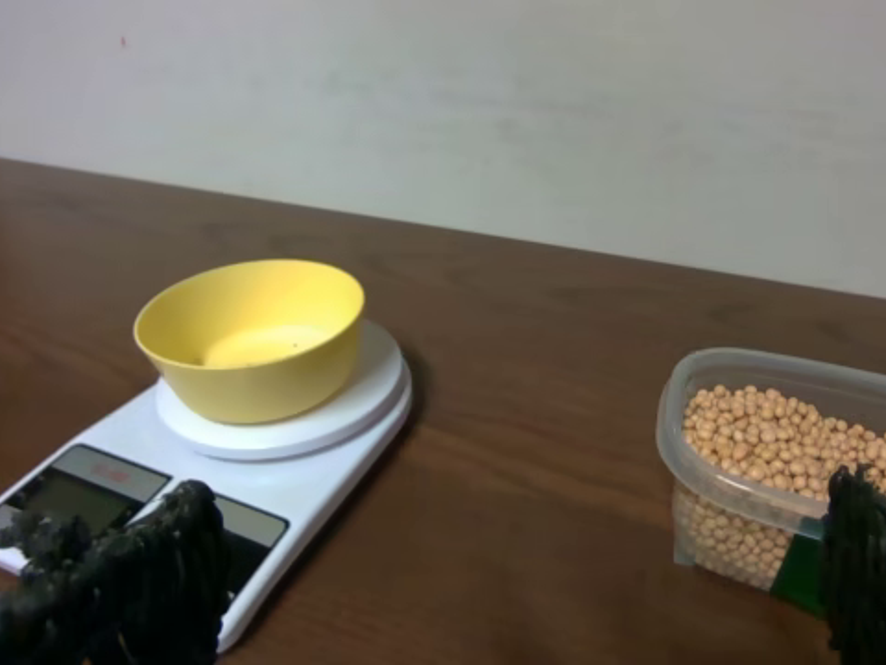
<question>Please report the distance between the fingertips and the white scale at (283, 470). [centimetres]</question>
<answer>About 24.6 cm</answer>
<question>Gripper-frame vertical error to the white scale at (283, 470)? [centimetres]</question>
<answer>12.2 cm down</answer>
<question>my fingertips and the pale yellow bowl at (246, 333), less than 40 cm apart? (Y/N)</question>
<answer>Y</answer>
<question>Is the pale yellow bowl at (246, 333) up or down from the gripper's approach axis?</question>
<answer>Down</answer>
